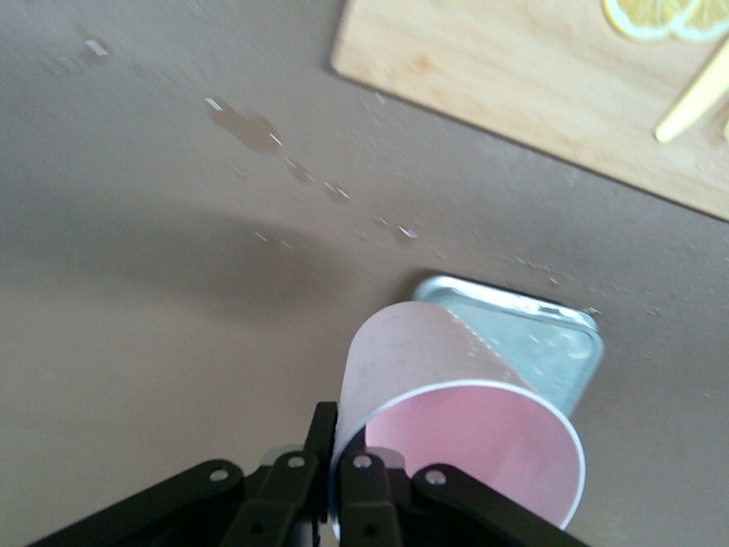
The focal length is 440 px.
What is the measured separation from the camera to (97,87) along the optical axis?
266 mm

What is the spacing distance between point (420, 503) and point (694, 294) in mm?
358

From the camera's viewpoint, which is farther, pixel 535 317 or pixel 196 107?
pixel 535 317

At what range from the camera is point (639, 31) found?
0.879 ft

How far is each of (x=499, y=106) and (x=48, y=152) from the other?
0.944 ft

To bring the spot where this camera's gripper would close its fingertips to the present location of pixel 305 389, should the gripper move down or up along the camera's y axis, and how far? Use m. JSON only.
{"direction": "down", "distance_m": 0.027}

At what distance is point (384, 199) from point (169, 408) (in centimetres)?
23.7

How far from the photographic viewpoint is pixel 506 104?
28.0 centimetres

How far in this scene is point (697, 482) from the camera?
0.436 metres

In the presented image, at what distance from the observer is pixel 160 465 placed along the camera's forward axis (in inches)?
14.59

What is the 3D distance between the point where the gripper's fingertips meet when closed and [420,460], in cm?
3.8

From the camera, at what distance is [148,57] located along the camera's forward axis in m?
0.263

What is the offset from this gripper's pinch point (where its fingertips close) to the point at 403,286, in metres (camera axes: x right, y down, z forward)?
(0.037, -0.056, 0.168)

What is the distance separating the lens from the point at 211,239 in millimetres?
306

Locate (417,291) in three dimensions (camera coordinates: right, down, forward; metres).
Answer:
(0.035, 0.009, 0.317)

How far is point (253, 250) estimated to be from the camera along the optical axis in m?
0.311

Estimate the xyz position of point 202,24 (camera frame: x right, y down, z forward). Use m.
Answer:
(-0.098, -0.150, 0.259)

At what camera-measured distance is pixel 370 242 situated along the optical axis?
1.039ft

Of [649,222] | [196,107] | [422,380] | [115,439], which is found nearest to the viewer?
[422,380]

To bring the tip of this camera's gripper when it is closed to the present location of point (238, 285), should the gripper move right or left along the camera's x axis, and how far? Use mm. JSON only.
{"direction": "left", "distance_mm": 84}

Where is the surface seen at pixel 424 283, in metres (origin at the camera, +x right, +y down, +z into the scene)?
(0.041, 0.003, 0.322)

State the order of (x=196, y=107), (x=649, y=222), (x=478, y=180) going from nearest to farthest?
1. (x=196, y=107)
2. (x=478, y=180)
3. (x=649, y=222)

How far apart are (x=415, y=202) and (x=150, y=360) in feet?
0.760

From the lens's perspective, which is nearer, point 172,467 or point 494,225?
point 494,225

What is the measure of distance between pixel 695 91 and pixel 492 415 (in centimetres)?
26.2

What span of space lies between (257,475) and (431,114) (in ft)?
0.797

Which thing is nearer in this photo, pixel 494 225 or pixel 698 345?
pixel 494 225
